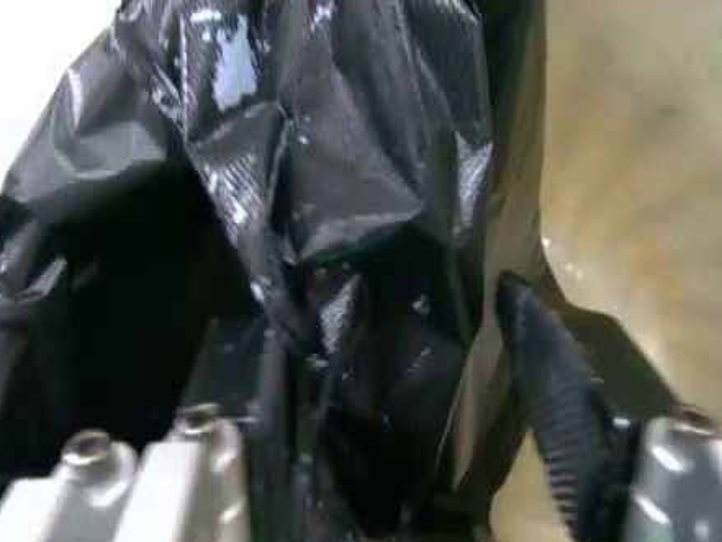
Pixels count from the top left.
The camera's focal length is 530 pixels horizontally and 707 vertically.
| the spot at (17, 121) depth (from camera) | 55.4 cm |
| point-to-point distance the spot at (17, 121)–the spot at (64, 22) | 12.4 cm |
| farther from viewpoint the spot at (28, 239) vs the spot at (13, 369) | the spot at (13, 369) |
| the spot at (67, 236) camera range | 11.4 cm |
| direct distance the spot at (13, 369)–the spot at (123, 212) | 5.2 cm |
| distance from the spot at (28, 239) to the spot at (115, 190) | 2.3 cm |
